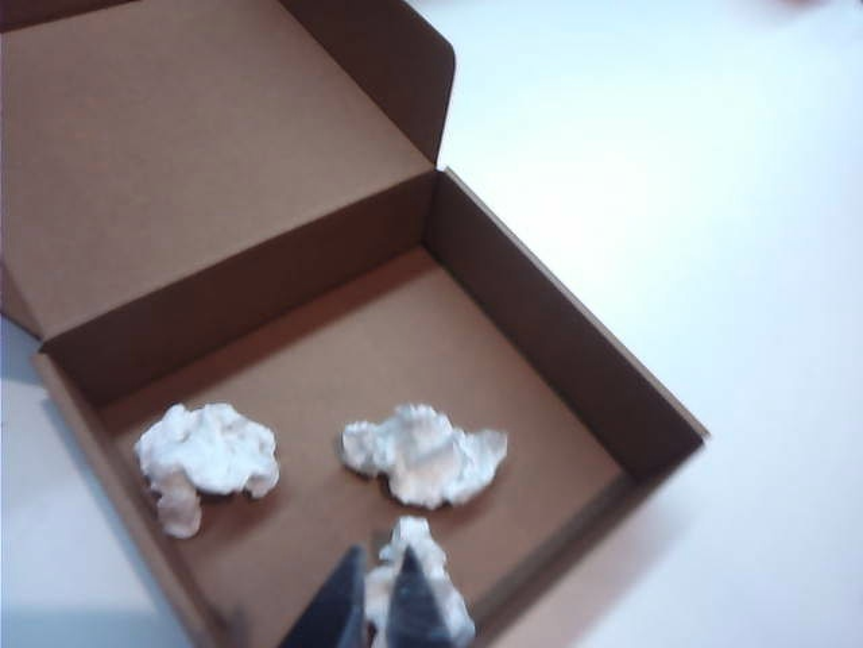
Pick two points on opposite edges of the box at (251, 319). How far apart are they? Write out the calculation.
Actual size: about 20.1 cm
Opposite edges: (77, 435), (460, 181)
Apparent size = sqrt((460 - 77)^2 + (435 - 181)^2) = 460 px
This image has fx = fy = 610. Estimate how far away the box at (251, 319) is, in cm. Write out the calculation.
Distance = focal length * actual size / apparent size = 610 * 20.1 / 460 = 26.7 cm
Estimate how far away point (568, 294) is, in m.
0.287
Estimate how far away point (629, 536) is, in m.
0.298
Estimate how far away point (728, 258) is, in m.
0.404
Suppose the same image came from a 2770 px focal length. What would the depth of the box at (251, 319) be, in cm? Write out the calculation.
Distance = focal length * actual size / apparent size = 2770 * 20.1 / 460 = 121.0 cm
